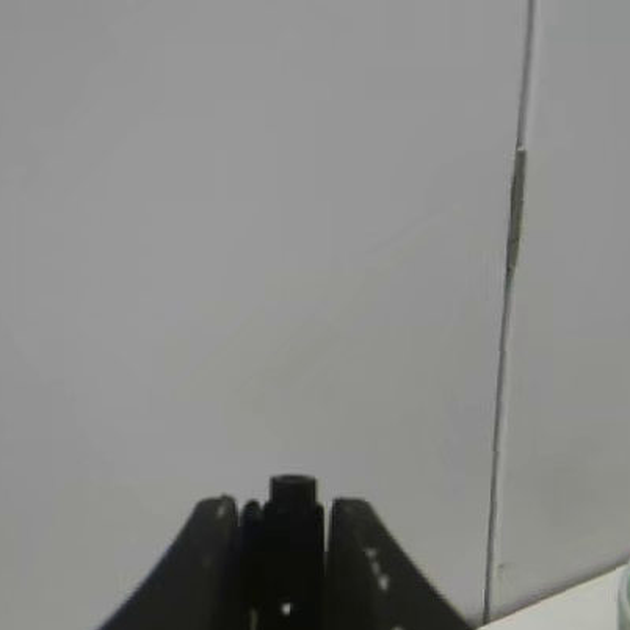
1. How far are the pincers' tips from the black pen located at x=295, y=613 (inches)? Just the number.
0.7
